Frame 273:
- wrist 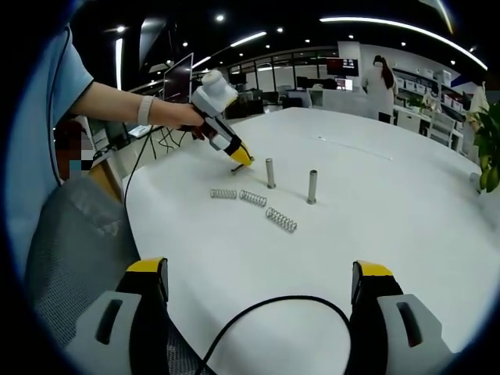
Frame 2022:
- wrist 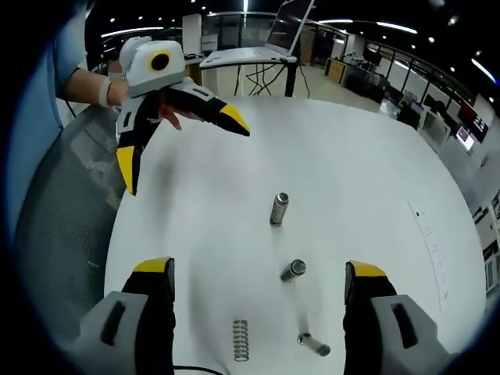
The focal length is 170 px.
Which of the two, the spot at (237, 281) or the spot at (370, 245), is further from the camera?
The spot at (370, 245)
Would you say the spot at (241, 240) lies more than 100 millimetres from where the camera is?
Yes
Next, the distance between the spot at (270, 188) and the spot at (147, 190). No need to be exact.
Approximately 205 millimetres
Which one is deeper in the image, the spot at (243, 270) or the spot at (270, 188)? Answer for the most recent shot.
The spot at (270, 188)
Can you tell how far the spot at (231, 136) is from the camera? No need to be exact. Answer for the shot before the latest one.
Approximately 326 millimetres
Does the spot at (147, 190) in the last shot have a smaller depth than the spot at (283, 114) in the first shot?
Yes
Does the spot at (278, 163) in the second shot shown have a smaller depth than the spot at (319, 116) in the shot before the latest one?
Yes
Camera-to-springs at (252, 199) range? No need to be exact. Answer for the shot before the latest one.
Approximately 283 millimetres
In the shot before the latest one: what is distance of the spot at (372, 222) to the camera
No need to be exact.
Approximately 208 millimetres
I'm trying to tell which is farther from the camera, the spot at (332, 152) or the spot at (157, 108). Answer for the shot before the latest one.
The spot at (332, 152)
